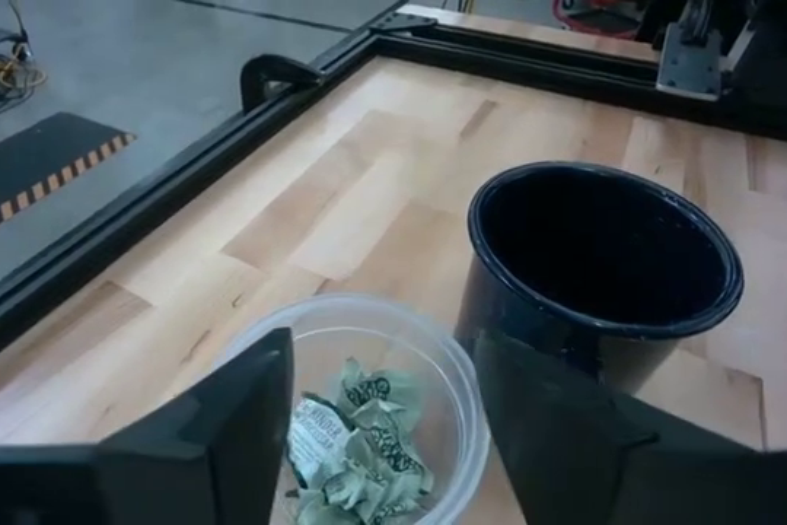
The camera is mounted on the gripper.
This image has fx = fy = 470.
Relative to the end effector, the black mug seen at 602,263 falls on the right.
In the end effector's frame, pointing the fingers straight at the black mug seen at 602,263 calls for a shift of 125 mm right and 27 mm down.
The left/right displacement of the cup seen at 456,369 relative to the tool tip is 37 mm right.
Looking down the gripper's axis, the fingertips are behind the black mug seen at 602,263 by 135 mm.
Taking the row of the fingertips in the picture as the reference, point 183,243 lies above it.
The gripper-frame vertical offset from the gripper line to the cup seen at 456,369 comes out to 52 mm down.
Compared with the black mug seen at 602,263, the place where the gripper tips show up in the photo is lower.
